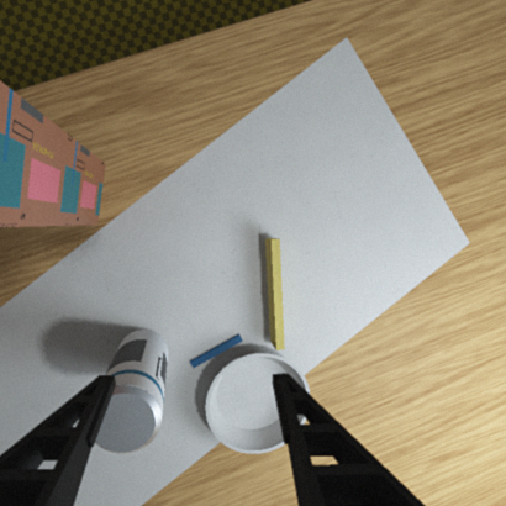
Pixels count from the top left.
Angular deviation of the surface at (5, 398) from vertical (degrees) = 90
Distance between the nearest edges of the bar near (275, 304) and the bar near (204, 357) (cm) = 3
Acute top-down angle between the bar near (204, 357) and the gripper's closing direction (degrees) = 27
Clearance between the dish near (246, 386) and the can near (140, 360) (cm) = 5
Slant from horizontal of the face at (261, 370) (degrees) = 0
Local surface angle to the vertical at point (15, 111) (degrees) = 0
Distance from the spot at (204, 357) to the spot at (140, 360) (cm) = 11
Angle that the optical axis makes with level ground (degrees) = 77
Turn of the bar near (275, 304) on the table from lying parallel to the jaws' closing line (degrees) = 86
